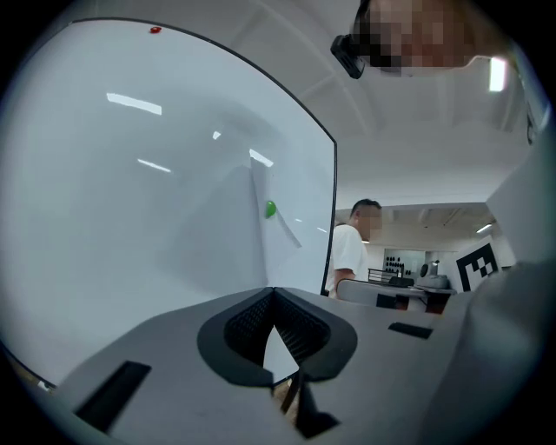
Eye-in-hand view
> Verify: point (254, 211) has smaller depth from the camera than point (197, 181). Answer in JSON.
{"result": false}
> How far off is point (247, 139) from whoever took this picture in mm? Answer in JSON.
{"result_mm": 220}
> how far away is point (334, 142) from the camera in this shot
(Unit: mm) Answer in JSON.
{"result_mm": 467}
> depth of point (295, 198)
(Unit: mm) Answer in JSON.
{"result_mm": 300}
> In this image, is point (180, 272) over 70 mm away from the camera? Answer in JSON.
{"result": true}
> Point (352, 299) — depth in mm? Answer in JSON.
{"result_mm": 123}
